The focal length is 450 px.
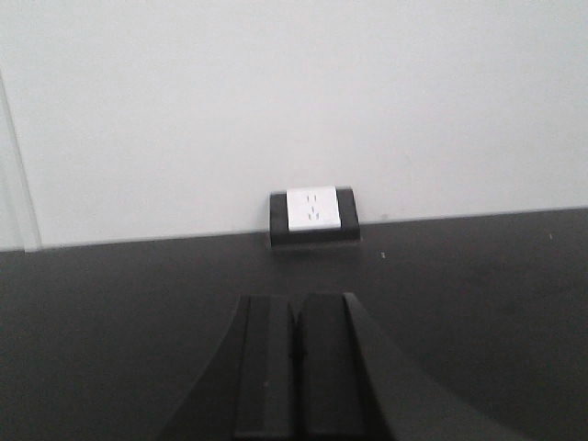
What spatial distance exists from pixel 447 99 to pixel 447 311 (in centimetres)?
41.2

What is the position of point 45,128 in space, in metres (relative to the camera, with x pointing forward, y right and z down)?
(0.772, -0.419, -0.129)

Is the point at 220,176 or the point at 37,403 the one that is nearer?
the point at 37,403

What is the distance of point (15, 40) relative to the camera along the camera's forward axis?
2.401ft

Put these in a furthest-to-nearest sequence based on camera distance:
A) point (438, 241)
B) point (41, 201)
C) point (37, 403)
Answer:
point (41, 201) → point (438, 241) → point (37, 403)

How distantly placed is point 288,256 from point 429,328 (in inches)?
9.99

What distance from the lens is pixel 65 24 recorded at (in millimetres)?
726

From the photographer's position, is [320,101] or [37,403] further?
[320,101]

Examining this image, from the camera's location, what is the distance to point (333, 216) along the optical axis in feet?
2.397

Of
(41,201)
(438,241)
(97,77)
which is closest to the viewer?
(438,241)

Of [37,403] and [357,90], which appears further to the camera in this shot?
[357,90]

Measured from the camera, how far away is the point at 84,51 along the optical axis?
73.9 centimetres

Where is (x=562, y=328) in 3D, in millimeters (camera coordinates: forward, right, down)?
(444, 259, 120)

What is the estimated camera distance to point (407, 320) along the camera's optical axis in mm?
481

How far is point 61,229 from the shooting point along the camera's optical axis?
0.824 m

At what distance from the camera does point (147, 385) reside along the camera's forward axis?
41.4cm

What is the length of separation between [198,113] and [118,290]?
0.322m

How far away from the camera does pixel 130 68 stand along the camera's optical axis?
2.449ft

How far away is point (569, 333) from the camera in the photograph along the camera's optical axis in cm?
43.7

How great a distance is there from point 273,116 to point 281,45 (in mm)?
114

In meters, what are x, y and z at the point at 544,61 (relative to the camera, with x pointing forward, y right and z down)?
(0.750, 0.408, -0.235)

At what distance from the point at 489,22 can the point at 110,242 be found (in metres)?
0.722

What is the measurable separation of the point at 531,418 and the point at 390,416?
1.117 ft
